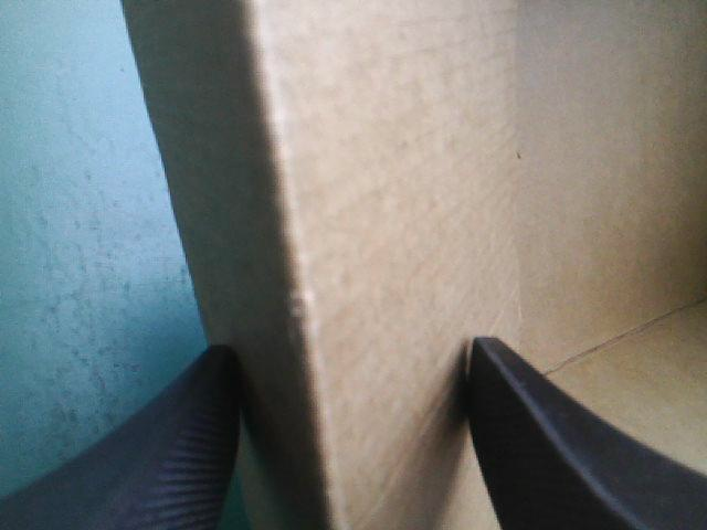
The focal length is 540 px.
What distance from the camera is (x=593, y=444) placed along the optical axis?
0.076m

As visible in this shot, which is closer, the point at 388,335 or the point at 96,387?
the point at 388,335

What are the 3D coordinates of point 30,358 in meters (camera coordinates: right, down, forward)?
(-0.171, 0.065, 0.297)

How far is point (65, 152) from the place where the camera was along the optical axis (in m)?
0.341

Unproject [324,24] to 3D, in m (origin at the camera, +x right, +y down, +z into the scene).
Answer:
(-0.004, -0.030, 0.078)

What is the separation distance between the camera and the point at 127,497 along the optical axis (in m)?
0.066

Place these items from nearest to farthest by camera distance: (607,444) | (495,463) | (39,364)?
1. (607,444)
2. (495,463)
3. (39,364)

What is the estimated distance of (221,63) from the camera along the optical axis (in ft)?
0.257

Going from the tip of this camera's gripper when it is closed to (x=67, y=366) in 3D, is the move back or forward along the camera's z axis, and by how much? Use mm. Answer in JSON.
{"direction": "forward", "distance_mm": 183}

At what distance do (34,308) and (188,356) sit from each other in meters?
0.087

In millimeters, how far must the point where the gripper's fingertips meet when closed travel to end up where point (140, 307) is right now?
243

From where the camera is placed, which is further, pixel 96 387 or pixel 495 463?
pixel 96 387

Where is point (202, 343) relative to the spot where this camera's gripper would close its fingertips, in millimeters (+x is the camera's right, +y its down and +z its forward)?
(-91, 34, 216)

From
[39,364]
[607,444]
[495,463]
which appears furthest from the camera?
[39,364]

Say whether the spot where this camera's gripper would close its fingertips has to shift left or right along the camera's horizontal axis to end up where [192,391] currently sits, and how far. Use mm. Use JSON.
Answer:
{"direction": "left", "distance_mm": 28}

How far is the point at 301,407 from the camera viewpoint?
0.277 ft

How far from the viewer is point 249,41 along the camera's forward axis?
0.229 ft

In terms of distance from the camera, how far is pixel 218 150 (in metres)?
0.089

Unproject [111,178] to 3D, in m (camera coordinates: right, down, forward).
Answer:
(-0.150, -0.038, 0.347)

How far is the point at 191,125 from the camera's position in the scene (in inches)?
3.88

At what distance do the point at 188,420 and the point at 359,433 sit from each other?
0.089 feet

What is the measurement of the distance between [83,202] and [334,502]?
0.994 ft

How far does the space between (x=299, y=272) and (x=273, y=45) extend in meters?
0.030

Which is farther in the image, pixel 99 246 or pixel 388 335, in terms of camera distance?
pixel 99 246

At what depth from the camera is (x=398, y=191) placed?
0.094 m

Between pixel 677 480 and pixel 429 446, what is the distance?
52 mm

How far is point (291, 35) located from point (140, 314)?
28.8cm
